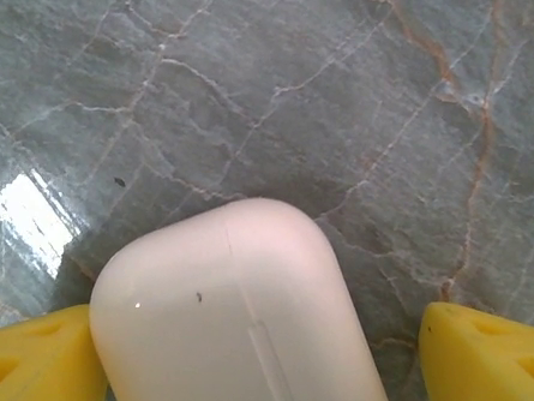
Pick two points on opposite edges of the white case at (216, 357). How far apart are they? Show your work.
Actual size ≈ 4.3 cm
Edge pixels: (115, 394), (353, 307)
Size in the image = sqrt((353 - 115)^2 + (394 - 307)^2) = 253 px
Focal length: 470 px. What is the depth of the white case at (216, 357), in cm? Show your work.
Distance = focal length * actual size / size in the image = 470 * 4.3 / 253 = 8.0 cm
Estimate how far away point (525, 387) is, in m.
0.061
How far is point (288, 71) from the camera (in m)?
0.090
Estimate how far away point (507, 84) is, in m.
0.089
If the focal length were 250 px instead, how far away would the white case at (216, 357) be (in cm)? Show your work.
Distance = focal length * actual size / size in the image = 250 * 4.3 / 253 = 4.2 cm
